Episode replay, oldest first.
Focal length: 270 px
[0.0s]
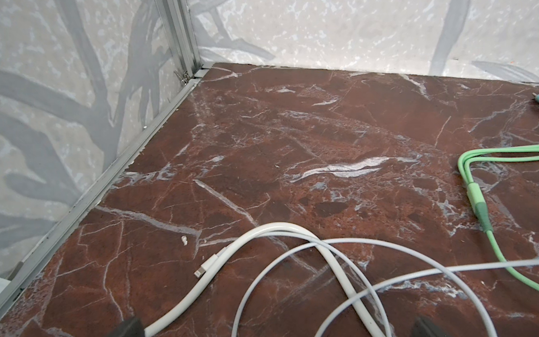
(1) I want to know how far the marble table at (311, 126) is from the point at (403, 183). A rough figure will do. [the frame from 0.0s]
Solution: approx 5 in
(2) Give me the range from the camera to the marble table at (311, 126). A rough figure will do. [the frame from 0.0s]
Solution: 12 in.
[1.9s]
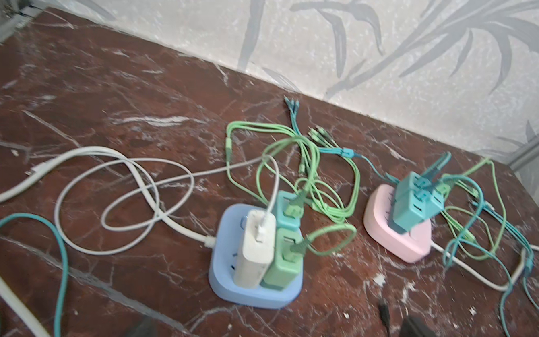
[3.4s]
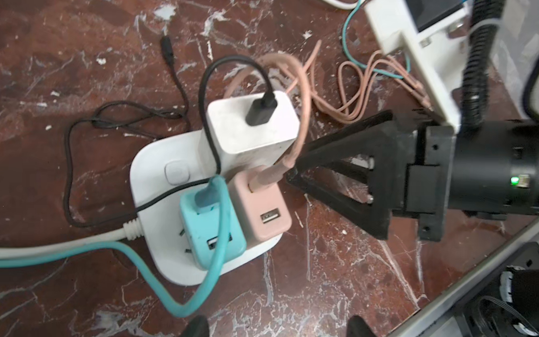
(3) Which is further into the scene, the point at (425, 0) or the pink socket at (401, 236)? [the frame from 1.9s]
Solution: The point at (425, 0).
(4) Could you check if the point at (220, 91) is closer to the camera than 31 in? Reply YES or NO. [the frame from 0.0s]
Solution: YES
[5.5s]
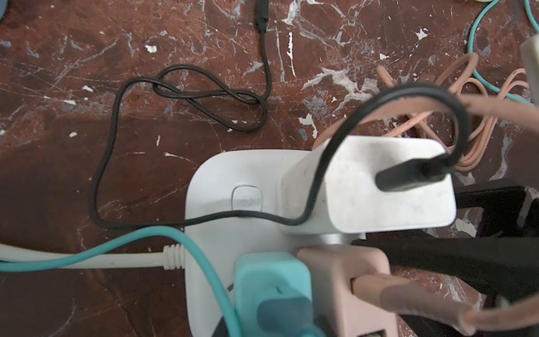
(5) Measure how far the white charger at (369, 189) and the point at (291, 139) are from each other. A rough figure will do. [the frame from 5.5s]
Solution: Approximately 4 in.
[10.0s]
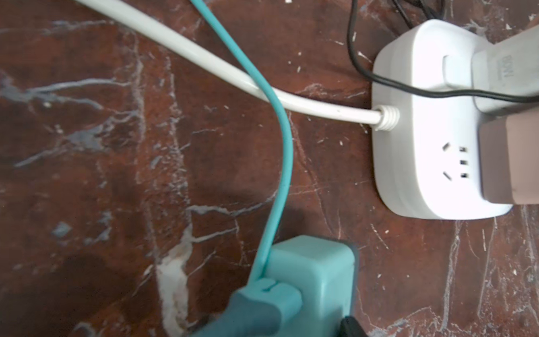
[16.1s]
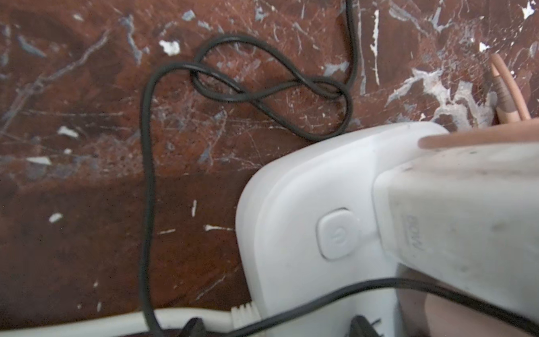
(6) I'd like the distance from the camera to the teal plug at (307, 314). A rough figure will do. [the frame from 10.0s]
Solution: That's 3 in.
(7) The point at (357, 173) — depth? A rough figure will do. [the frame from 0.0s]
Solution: About 10 in.
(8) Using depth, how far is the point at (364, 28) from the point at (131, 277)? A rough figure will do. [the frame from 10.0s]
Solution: I'd say 6 in.
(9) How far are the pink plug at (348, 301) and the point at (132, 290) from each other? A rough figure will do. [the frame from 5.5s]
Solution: Estimated: 5 in.
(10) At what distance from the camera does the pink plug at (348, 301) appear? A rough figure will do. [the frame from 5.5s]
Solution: Maybe 3 in.
